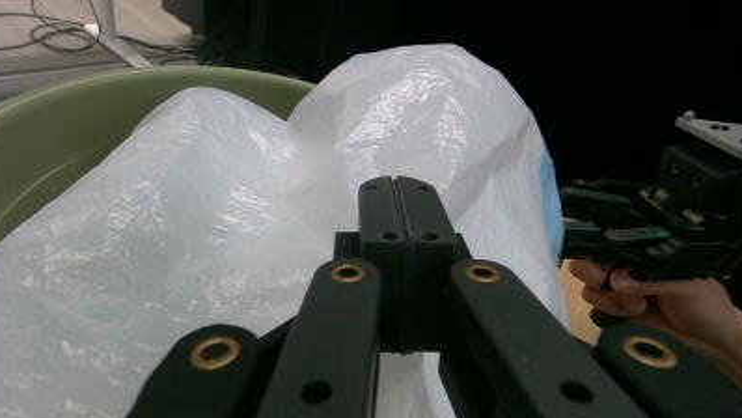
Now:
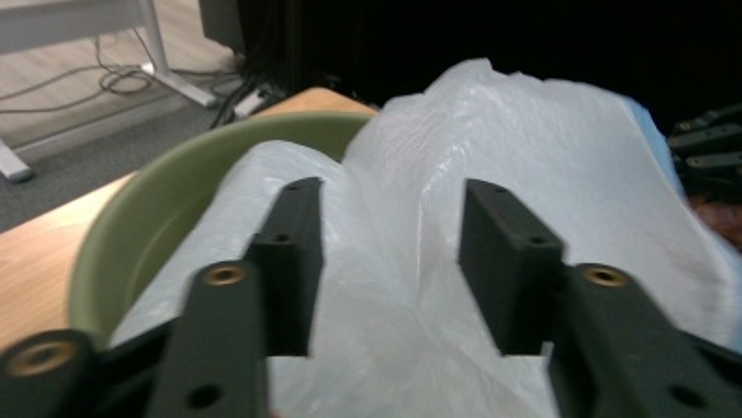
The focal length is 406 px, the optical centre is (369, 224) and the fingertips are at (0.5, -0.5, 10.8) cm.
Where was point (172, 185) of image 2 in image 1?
[80, 123]
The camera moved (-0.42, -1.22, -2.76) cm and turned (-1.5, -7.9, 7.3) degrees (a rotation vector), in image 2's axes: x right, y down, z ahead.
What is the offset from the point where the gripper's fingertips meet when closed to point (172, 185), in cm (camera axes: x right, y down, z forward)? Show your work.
In image 1: (80, 123)
Lens distortion: small
With the camera's turn undone = (80, 123) rotated by (1.5, 7.9, -7.3) degrees = (146, 152)
Disparity in y = 152 - 185 = -33 px
Pixels from centre = 152 - 224 = -72 px
Depth = (focal length * move down - pixels from centre * move ahead) / disparity = (406 * (-1.22) - (-72) * (-2.76)) / (-33) = (-495.32 - 198.72) / (-33) = -694.04 / (-33) = 21.0 cm
Right of the camera = (x - centre x) * depth / focal length = (172 - 369) * 21.0 / 406 = -10.2 cm
Down from the camera = (y - centre y) * depth / focal length = (185 - 224) * 21.0 / 406 = -2.0 cm
From the fingertips = (right, down, depth) - fingertips = (-10.2, -2.0, 21.0) - (0.5, -0.5, 10.8) = (-10.7, -1.5, 10.2) cm
Between the fingers? no
